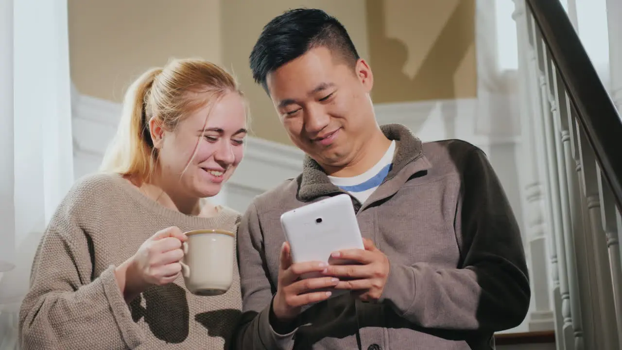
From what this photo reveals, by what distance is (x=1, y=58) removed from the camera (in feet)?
5.60

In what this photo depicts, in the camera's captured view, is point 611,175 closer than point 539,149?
Yes

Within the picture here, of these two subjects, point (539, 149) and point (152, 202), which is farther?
point (539, 149)

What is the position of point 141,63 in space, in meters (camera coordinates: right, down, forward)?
(-0.63, -0.41, 2.65)

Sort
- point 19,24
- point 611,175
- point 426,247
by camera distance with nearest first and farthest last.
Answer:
point 611,175
point 426,247
point 19,24

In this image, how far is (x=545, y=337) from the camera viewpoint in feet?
6.98

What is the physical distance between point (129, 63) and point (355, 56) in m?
1.09

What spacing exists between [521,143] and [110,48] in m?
1.53

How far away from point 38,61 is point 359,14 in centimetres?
129

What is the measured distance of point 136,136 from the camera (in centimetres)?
187

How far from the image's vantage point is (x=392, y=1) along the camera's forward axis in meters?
2.85

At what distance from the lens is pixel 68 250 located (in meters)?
1.60

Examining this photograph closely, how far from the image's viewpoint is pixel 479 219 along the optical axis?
158cm

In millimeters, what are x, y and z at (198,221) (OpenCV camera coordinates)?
(-285, 118, 1810)

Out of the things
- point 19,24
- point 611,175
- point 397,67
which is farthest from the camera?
point 397,67

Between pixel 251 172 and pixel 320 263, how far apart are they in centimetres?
132

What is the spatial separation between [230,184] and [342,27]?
0.92m

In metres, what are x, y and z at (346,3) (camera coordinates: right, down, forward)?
(0.14, -0.68, 2.85)

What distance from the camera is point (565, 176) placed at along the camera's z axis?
186 centimetres

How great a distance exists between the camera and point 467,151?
1.73 meters

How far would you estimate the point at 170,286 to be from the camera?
1.68 metres

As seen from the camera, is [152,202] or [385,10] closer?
[152,202]

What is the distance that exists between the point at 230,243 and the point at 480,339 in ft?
1.93
